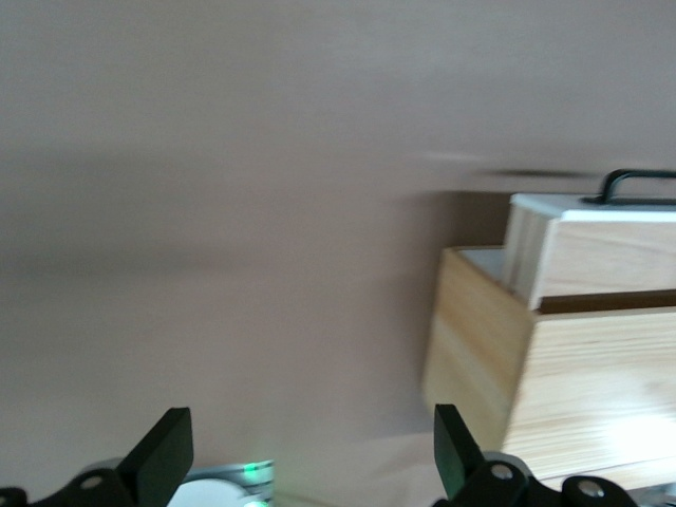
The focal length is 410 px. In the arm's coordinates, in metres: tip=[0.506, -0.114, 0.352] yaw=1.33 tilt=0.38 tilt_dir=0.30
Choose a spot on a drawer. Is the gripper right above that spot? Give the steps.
Drawer: at (592, 254)
Spot straight below the gripper: (270, 194)
Offset right in the image ~ 0.322 m
Offset up in the image ~ -0.048 m
Image right, in the arm's axes = (cos(yaw), sin(yaw)) = (cos(1.33), sin(1.33)) = (0.238, 0.971)
Image up, in the arm's axes = (-sin(yaw), cos(yaw)) = (-0.971, 0.238)
Move = offset right * image right + offset up * image up = 0.322 * (0.238, 0.971) + (-0.048) * (-0.971, 0.238) = (0.123, 0.301) m
New position = tip + move = (0.506, -0.114) + (0.123, 0.301) = (0.629, 0.187) m
Length of the move = sqrt(0.123**2 + 0.301**2) = 0.325 m
Lined up (within 0.02 m)? 0.325 >= 0.02, so no
